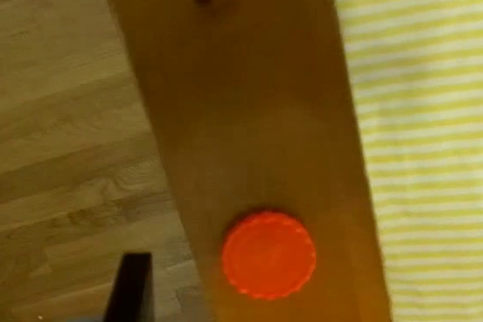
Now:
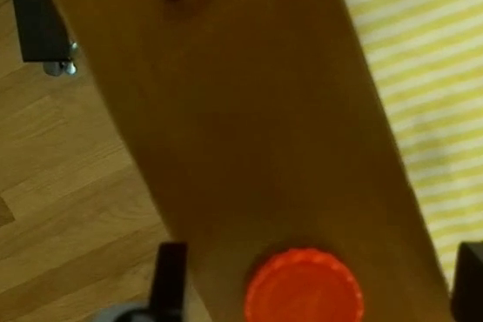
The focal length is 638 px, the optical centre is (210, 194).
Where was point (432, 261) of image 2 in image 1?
[373, 233]
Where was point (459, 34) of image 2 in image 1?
[428, 39]
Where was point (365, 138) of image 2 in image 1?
[337, 135]
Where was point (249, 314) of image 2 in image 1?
[223, 258]
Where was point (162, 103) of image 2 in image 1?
[180, 83]
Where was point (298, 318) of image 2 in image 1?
[261, 266]
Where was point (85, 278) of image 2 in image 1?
[41, 184]
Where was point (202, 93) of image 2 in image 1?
[214, 80]
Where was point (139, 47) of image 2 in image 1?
[169, 36]
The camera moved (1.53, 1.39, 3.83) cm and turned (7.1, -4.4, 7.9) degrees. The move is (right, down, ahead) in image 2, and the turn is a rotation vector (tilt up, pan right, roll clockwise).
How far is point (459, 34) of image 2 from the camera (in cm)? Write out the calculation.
In image 1: (428, 39)
Lens distortion: small
Without the rotation = (428, 39) rotated by (-7.1, 4.4, -7.9) degrees = (460, 86)
Parallax in y = 86 - 34 = 52 px
Pixels from centre = 86 - 194 = -108 px
Depth = (focal length · move down - pixels from centre · move ahead) / parallax = (638 · 1.39 - (-108) · 3.83) / 52 = (886.82 - (-413.64)) / 52 = 1300.46 / 52 = 25.0 cm
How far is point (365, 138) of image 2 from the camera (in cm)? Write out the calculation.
In image 1: (337, 135)
Lens distortion: small
Without the rotation = (337, 135) rotated by (-7.1, 4.4, -7.9) degrees = (384, 193)
Parallax in y = 193 - 138 = 55 px
Pixels from centre = 193 - 194 = -1 px
Depth = (focal length · move down - pixels from centre · move ahead) / parallax = (638 · 1.39 - (-1) · 3.83) / 55 = (886.82 - (-3.83)) / 55 = 890.65 / 55 = 16.2 cm
